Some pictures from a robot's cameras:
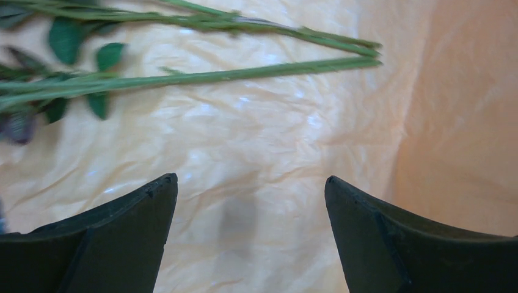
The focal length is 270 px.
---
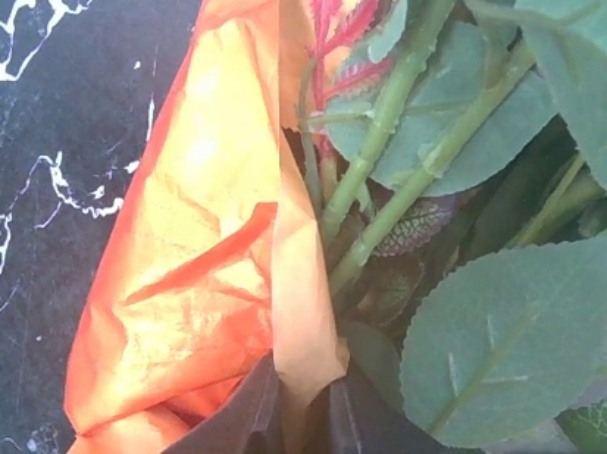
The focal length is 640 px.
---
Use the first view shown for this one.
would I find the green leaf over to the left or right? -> left
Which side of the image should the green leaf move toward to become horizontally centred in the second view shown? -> left
